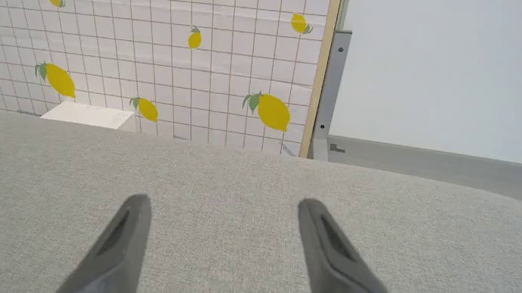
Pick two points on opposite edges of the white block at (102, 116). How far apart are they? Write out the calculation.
Physical size ~ 24.1 cm
Endpoints: (50, 109), (134, 121)
Apparent size = sqrt((134 - 50)**2 + (121 - 109)**2) = 85 px
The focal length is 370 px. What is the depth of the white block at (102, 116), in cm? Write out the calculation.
Distance from the camera = focal length * physical size / apparent size = 370 * 24.1 / 85 = 104.9 cm
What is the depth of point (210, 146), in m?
0.457
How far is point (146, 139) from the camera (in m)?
0.464
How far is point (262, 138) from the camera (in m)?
0.985
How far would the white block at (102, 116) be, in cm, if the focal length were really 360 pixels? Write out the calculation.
Distance from the camera = focal length * physical size / apparent size = 360 * 24.1 / 85 = 102.1 cm
